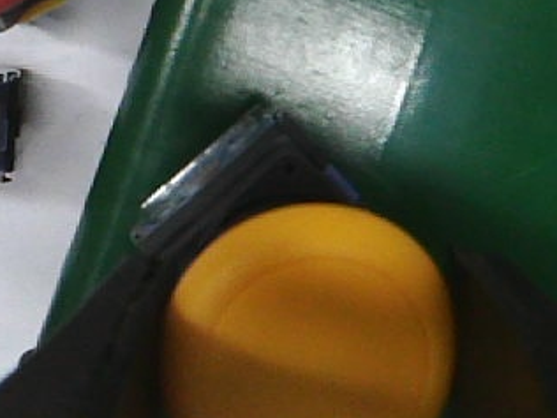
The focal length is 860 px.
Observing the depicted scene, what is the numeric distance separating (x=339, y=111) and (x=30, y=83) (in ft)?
0.343

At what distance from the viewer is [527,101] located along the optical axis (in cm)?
18.9

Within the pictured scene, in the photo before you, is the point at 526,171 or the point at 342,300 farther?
the point at 526,171

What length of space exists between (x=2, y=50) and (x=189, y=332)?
0.159 metres

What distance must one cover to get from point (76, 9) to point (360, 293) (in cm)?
16.2

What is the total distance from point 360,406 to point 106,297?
1.38 inches

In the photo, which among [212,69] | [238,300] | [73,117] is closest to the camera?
[238,300]

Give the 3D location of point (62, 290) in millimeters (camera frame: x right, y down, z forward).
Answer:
(-48, 18, 196)

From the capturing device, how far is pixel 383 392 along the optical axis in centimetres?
11.4

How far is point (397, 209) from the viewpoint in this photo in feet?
0.632

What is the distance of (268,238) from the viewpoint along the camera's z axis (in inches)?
4.46

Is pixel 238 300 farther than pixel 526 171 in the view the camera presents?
No

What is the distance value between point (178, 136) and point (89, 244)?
31 mm

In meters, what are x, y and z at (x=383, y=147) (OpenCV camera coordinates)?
(0.023, -0.013, 0.189)

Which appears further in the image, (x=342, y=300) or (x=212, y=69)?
(x=212, y=69)

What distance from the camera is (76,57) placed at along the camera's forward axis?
24.6 cm

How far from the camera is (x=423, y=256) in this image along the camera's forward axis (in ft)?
0.387

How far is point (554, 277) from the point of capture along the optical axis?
0.200 meters

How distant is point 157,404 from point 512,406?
0.149 feet

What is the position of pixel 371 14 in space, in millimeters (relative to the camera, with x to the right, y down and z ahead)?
(20, -41, 182)

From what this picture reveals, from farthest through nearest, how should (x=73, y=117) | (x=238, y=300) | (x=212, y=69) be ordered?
(x=73, y=117) → (x=212, y=69) → (x=238, y=300)

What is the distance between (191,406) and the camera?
0.114 m

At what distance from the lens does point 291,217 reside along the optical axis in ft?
0.379
